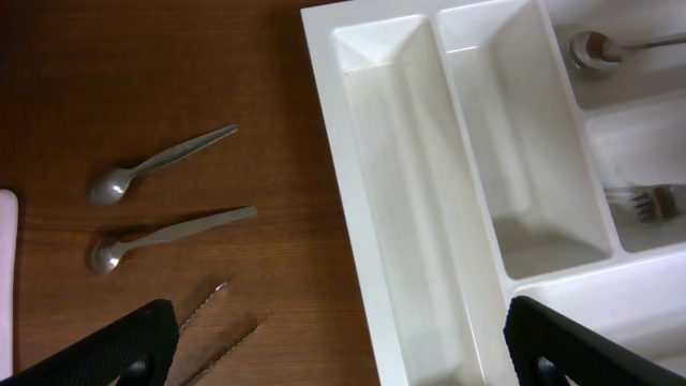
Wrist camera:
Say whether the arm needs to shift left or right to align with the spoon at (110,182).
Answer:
Left, no doubt.
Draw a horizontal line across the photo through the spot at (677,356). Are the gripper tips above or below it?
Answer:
The gripper tips appear above the spot at (677,356) in the photo.
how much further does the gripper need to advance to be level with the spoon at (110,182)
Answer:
That'd be 174 millimetres.
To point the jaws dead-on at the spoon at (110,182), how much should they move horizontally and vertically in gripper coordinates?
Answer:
The gripper should go 181 millimetres to the left and 38 millimetres down.
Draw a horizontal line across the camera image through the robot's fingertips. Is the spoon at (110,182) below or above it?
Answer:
The spoon at (110,182) appears above the robot's fingertips in the camera image.
